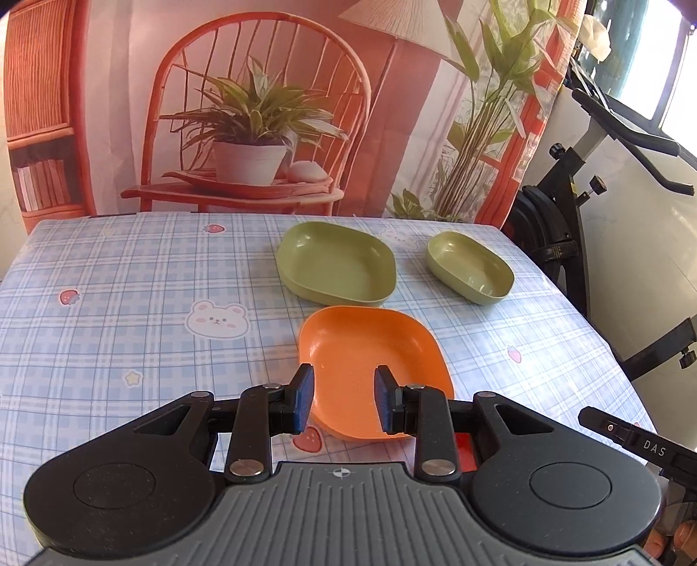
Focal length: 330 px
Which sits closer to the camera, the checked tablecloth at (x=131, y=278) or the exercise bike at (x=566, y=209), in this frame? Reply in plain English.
Between the checked tablecloth at (x=131, y=278) and the exercise bike at (x=566, y=209), the one closer to the camera is the checked tablecloth.
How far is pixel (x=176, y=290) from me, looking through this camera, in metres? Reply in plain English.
The distance between the lens and pixel (x=176, y=290) is 0.335 m.
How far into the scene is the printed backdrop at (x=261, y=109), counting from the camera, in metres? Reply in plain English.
The printed backdrop at (x=261, y=109) sits 0.495 m from the camera.
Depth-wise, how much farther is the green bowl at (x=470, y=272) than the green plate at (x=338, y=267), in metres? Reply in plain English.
Depth-wise, the green bowl at (x=470, y=272) exceeds the green plate at (x=338, y=267) by 0.081 m.
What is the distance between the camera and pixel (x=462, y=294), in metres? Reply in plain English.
Pixel (x=462, y=294) is at a depth of 0.443 m.
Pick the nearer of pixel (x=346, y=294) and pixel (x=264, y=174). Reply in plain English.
Of pixel (x=346, y=294) and pixel (x=264, y=174), the camera is closer to pixel (x=346, y=294).
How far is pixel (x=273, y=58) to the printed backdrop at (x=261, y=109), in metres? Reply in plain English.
The direct distance between pixel (x=273, y=58) and the printed backdrop at (x=261, y=109) works out to 0.099 m.
